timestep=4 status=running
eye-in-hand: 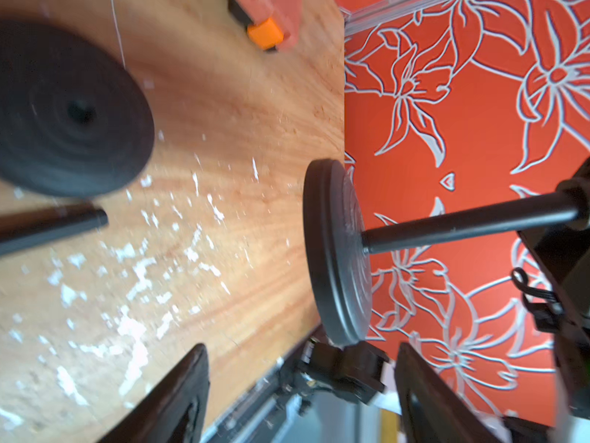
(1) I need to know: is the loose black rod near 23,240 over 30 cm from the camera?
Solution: No.
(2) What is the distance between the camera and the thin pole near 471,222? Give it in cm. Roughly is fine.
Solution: 14 cm.
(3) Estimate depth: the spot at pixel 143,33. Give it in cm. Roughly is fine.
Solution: 23 cm.
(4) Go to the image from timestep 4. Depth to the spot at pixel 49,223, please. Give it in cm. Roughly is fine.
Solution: 17 cm.
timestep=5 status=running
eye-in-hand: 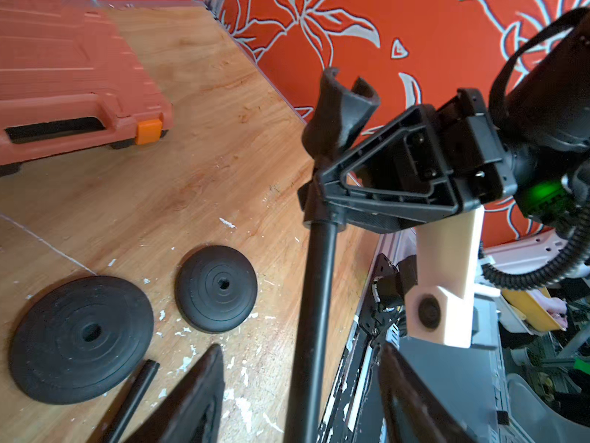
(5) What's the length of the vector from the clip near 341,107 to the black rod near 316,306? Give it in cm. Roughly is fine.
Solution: 10 cm.
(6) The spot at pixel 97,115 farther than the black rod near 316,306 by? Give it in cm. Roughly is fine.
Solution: 20 cm.
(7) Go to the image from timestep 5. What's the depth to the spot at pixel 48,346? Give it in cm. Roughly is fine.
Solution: 24 cm.
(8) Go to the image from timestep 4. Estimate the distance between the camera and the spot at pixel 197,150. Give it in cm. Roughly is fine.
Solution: 28 cm.
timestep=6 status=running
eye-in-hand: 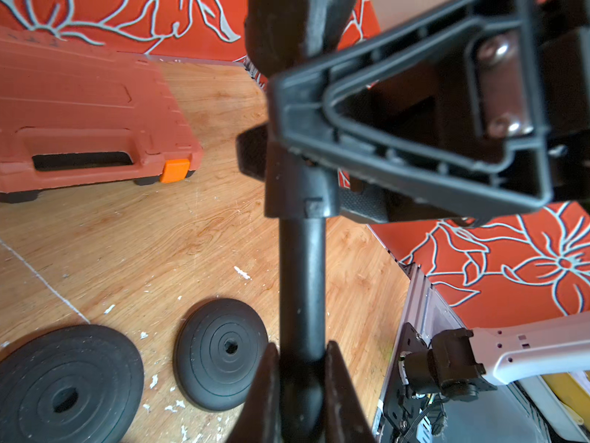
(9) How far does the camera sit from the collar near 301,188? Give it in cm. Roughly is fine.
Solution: 7 cm.
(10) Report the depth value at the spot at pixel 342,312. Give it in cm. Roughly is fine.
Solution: 46 cm.
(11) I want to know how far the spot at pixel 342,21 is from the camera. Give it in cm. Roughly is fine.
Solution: 7 cm.
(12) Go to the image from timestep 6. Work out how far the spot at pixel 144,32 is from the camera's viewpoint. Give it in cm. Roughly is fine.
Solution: 47 cm.
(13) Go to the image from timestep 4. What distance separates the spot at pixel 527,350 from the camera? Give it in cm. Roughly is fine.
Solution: 57 cm.
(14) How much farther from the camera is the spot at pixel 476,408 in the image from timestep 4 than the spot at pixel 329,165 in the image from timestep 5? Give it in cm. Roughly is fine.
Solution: 49 cm.
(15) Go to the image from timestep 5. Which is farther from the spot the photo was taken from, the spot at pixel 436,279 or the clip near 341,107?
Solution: The spot at pixel 436,279.
